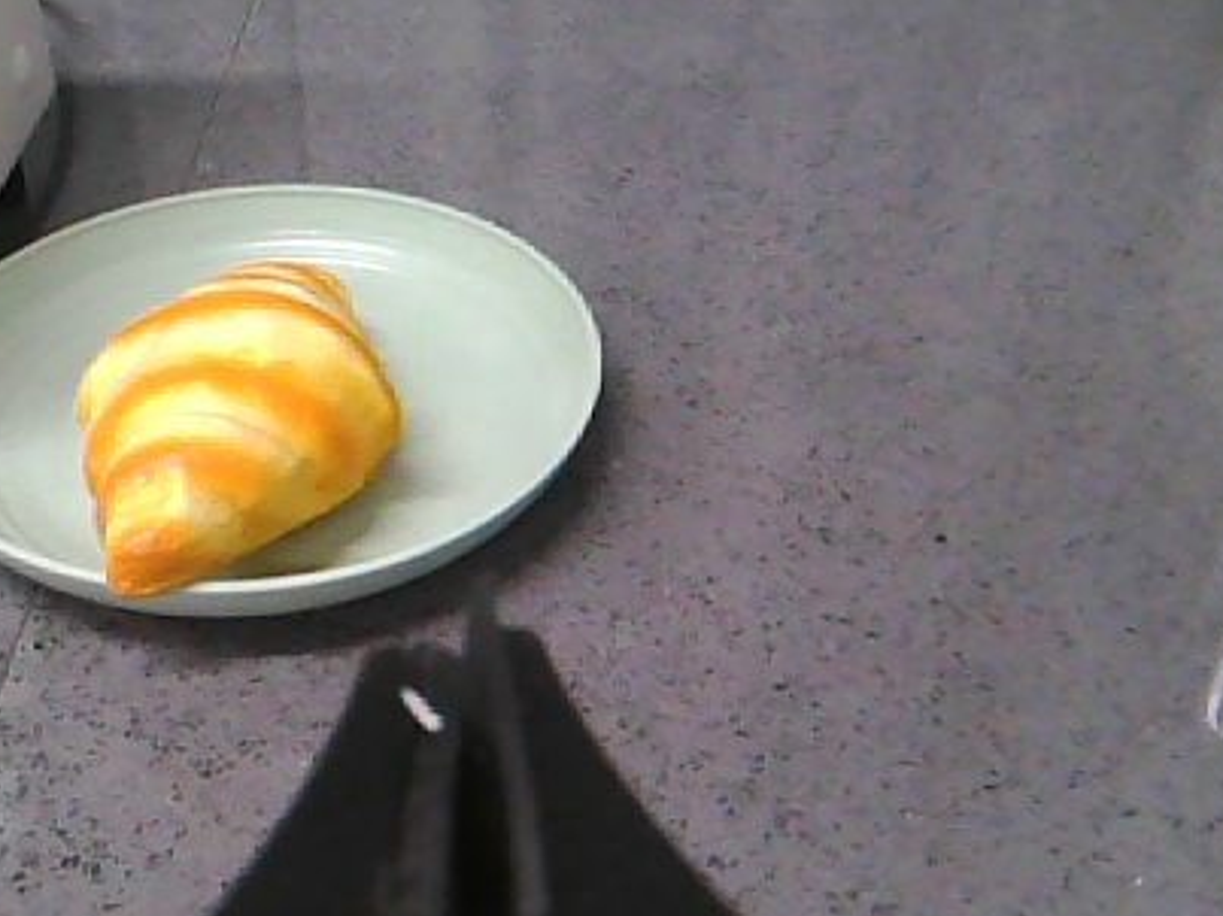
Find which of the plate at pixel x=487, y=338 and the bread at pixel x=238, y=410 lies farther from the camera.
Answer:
plate
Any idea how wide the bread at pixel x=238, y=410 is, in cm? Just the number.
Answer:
7.8
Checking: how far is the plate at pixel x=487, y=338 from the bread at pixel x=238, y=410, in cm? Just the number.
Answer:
12.0
